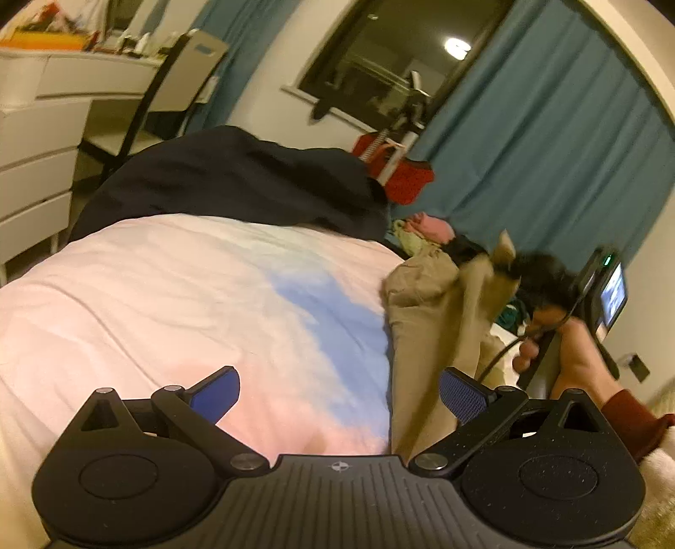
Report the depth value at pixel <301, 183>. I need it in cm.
50.8 cm
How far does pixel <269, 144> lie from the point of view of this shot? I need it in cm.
47.8 cm
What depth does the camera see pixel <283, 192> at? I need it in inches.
19.1 in
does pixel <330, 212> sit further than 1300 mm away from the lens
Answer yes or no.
no
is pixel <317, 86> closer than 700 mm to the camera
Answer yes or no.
no
